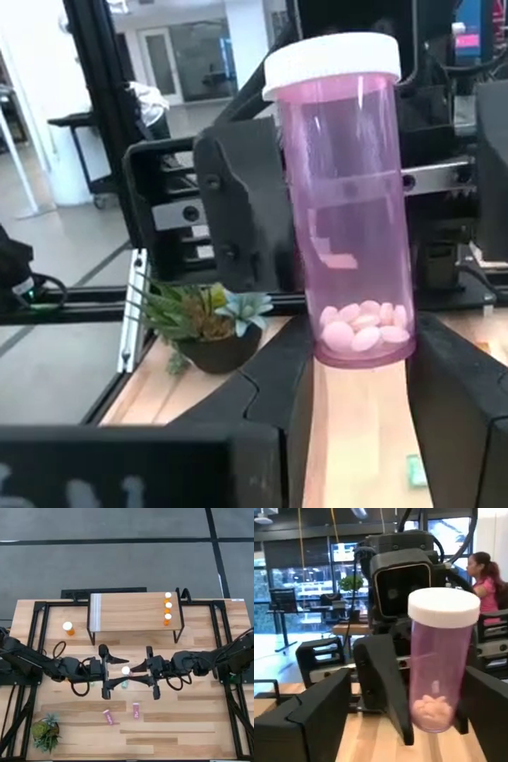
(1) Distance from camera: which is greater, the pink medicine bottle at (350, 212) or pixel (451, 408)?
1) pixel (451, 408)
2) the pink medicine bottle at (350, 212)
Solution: 2) the pink medicine bottle at (350, 212)
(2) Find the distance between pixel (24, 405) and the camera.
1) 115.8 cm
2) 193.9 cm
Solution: 2) 193.9 cm
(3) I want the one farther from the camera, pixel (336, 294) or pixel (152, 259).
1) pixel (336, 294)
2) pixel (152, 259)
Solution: 2) pixel (152, 259)
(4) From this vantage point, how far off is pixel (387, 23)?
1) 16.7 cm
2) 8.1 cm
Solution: 1) 16.7 cm
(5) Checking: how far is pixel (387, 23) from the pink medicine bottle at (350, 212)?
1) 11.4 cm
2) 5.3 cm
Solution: 1) 11.4 cm
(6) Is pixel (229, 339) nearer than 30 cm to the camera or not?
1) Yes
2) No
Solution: 2) No
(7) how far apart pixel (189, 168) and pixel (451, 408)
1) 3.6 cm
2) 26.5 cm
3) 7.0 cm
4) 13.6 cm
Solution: 4) 13.6 cm
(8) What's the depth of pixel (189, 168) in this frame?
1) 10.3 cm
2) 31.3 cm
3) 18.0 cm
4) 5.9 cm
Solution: 3) 18.0 cm
